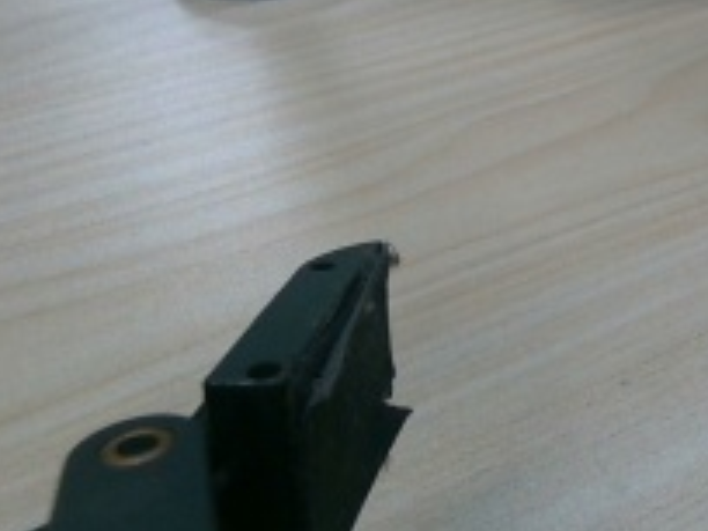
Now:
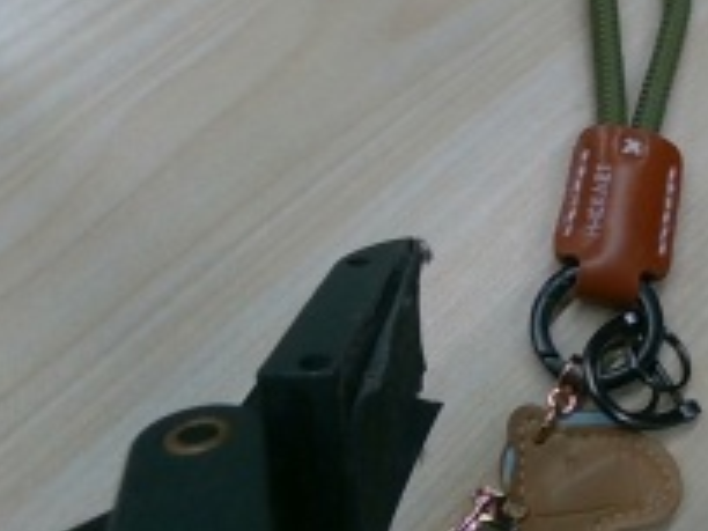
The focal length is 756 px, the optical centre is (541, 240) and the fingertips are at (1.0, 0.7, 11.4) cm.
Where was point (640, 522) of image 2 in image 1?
out of view
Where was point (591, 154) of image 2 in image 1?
out of view
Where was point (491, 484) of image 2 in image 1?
out of view
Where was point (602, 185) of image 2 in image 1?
out of view
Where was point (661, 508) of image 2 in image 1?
out of view
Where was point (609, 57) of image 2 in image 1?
out of view
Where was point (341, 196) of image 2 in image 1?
[655, 225]
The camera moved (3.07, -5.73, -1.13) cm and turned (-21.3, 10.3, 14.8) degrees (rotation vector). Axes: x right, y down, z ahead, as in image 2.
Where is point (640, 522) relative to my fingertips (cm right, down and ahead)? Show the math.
Same point in image 1: out of view, so can't triangulate
Estimated depth ≈ 13.7 cm
Right of the camera = (x - centre x) * depth / focal length = (640 - 541) * 13.7 / 756 = 1.8 cm
Down from the camera = (y - centre y) * depth / focal length = (522 - 240) * 13.7 / 756 = 5.1 cm
Offset = (right, down, depth) - fingertips = (1.8, 5.1, 13.7) - (1.0, 0.7, 11.4) = (0.8, 4.4, 2.3) cm
If I closed now, would that point be between the fingertips? no
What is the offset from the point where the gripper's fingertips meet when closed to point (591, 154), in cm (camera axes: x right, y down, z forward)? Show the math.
Same point in image 1: out of view, so can't triangulate
Estimated depth ≈ 16.3 cm
Right of the camera = (x - centre x) * depth / focal length = (591 - 541) * 16.3 / 756 = 1.1 cm
Down from the camera = (y - centre y) * depth / focal length = (154 - 240) * 16.3 / 756 = -1.9 cm
Offset = (right, down, depth) - fingertips = (1.1, -1.9, 16.3) - (1.0, 0.7, 11.4) = (0.1, -2.6, 4.9) cm
If I closed now, would that point be between the fingertips? no
